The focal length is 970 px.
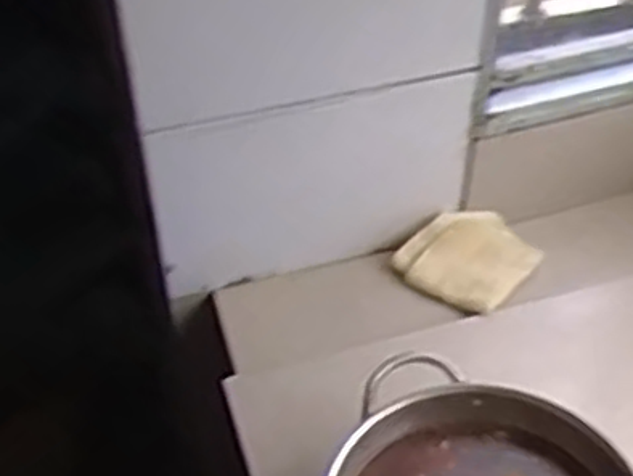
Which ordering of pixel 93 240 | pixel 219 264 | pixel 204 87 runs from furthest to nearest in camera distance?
pixel 93 240, pixel 219 264, pixel 204 87

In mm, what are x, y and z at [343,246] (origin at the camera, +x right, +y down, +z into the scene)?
(24, 8, 896)

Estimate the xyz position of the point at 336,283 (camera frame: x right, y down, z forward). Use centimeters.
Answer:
(1.8, 4.2, 89.2)

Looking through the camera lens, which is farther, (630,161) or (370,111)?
(630,161)

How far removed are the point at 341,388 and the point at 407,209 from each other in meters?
0.189

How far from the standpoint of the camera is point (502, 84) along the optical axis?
846 mm

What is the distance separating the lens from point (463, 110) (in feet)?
2.711

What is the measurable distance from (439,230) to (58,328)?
0.777 metres

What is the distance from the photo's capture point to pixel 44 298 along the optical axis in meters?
1.427

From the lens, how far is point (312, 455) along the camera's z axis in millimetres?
774

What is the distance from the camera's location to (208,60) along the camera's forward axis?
29.27 inches

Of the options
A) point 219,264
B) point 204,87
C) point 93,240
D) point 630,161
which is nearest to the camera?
point 204,87

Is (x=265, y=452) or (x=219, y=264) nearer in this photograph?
(x=265, y=452)

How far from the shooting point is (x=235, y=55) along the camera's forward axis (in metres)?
0.748

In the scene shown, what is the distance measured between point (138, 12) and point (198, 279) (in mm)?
265

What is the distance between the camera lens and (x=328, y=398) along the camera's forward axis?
78.8 cm

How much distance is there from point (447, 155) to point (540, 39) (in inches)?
5.42

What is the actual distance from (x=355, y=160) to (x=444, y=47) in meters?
0.119

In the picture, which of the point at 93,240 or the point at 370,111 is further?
the point at 93,240

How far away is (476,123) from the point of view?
830mm

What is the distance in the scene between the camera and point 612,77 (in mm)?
878

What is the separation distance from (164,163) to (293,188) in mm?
125

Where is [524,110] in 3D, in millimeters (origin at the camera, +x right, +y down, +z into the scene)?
(182, -111, 848)
